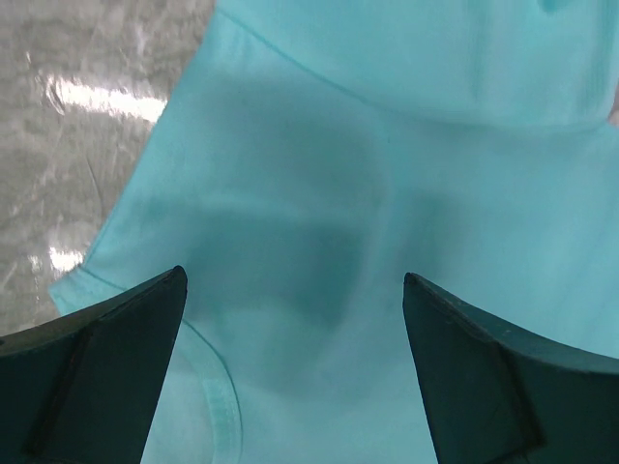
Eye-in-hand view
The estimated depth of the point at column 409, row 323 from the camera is 139 millimeters.
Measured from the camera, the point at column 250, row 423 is 198 millimeters away.
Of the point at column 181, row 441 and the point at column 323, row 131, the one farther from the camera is the point at column 181, row 441.
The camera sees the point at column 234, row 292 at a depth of 178 millimeters.
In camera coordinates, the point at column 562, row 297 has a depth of 213 millimeters.
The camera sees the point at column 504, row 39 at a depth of 169 millimeters.
